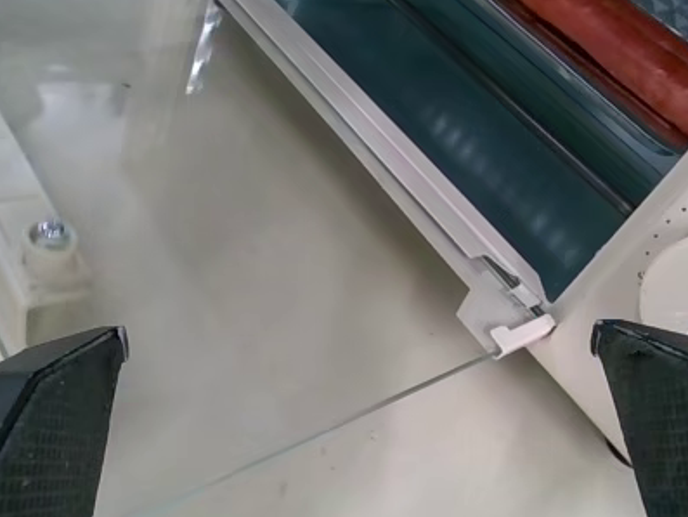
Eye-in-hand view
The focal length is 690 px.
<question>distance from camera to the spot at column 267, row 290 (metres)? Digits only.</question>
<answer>0.237</answer>
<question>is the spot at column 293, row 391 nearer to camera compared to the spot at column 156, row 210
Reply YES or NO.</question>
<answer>YES.</answer>
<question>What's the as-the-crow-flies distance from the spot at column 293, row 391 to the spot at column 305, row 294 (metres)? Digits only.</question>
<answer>0.044</answer>
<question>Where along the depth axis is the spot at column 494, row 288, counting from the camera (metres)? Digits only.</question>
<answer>0.224</answer>
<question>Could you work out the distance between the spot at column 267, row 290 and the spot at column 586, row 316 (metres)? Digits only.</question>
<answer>0.105</answer>
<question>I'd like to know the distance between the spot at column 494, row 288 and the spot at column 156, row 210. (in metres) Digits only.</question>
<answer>0.123</answer>
